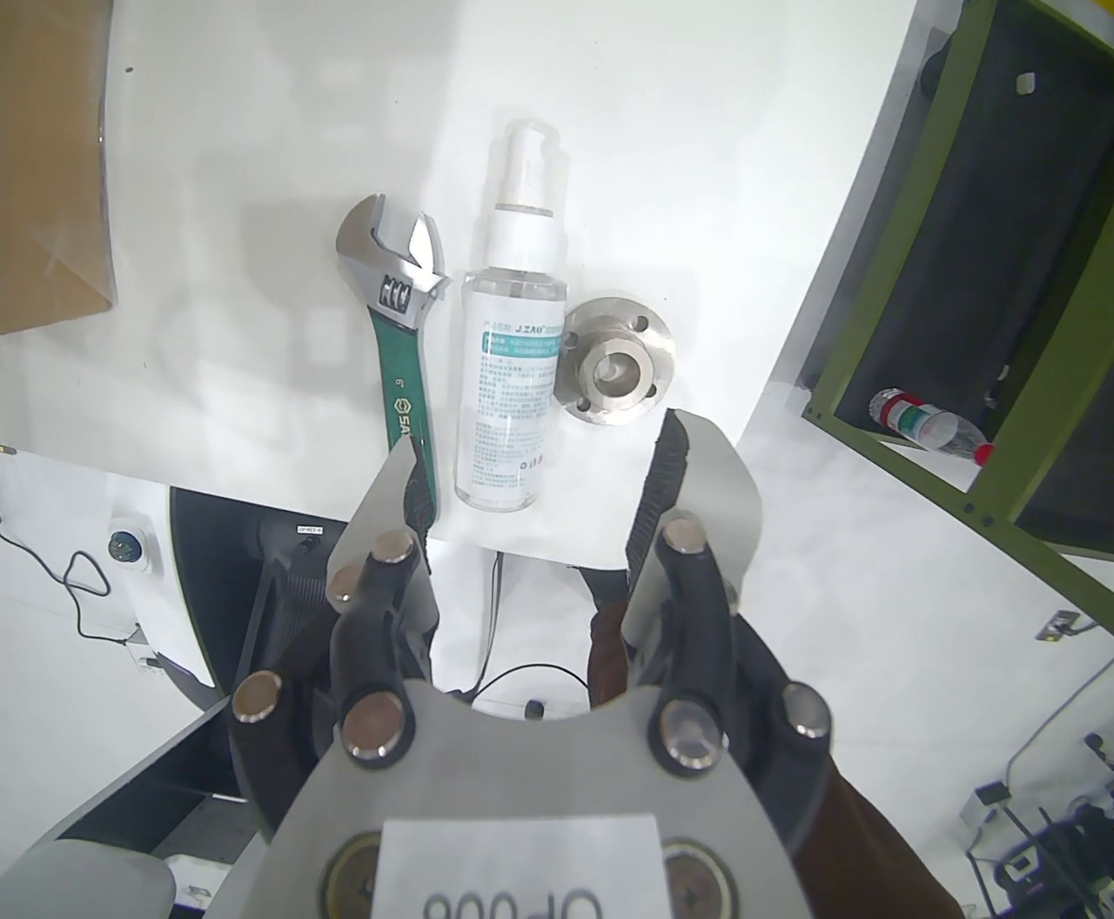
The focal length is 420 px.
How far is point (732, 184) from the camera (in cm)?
15.6
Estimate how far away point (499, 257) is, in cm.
14.6
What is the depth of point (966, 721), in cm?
126.1
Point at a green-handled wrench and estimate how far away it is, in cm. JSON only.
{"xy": [400, 285], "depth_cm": 16.9}
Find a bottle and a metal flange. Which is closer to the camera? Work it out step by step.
Bottle: at (512, 301), depth ≈ 14.2 cm
Metal flange: at (616, 345), depth ≈ 16.4 cm
Comparison: 14.2 < 16.4
Closer to the camera: bottle
